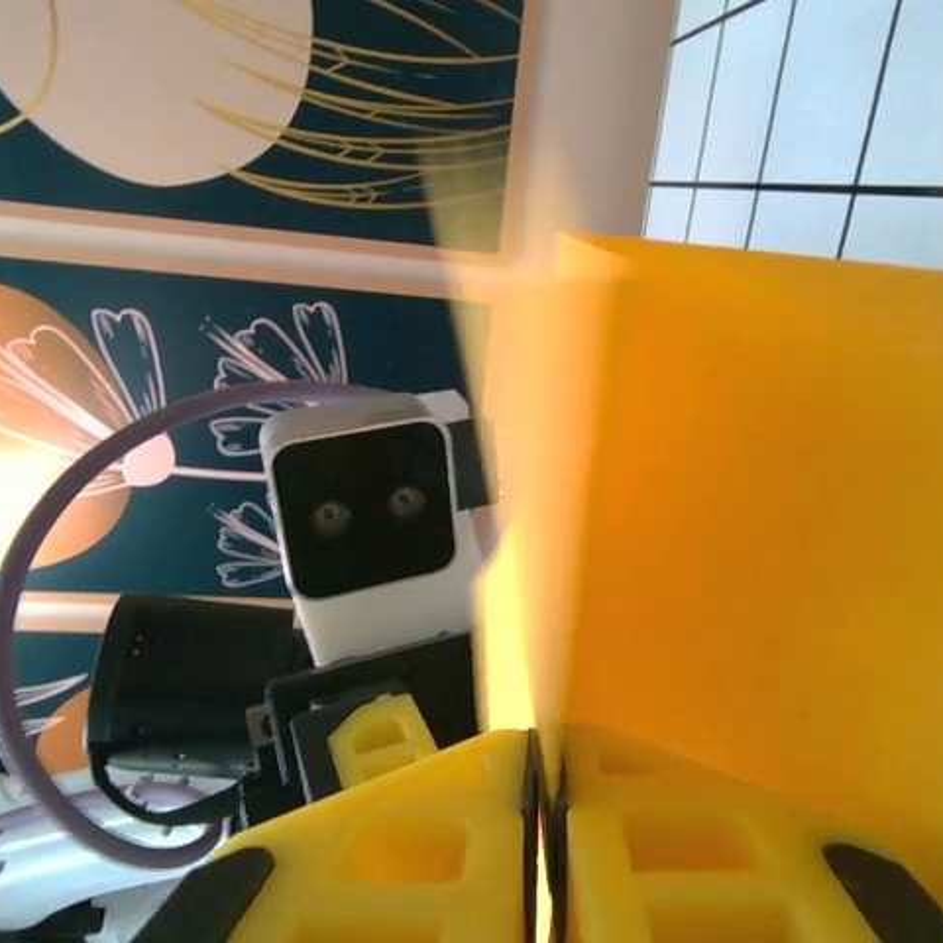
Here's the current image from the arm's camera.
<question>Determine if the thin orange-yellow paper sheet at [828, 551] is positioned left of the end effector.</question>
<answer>No</answer>
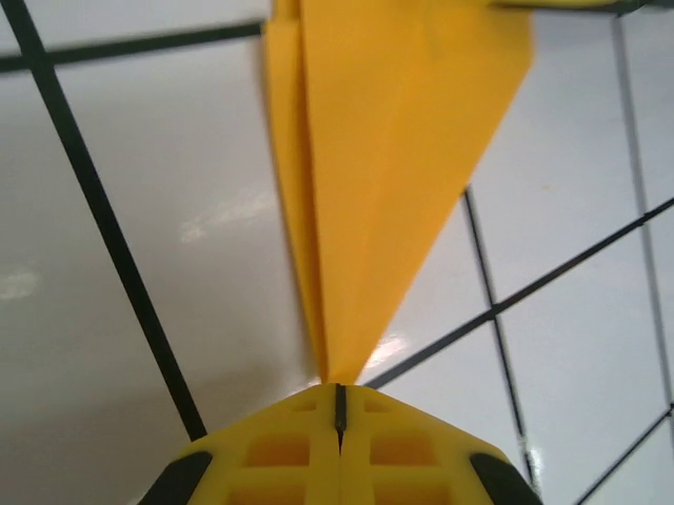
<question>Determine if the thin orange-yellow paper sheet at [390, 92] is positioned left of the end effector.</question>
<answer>No</answer>
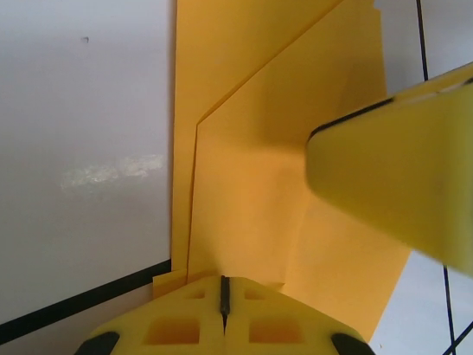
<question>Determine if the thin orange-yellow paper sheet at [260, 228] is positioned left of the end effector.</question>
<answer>No</answer>
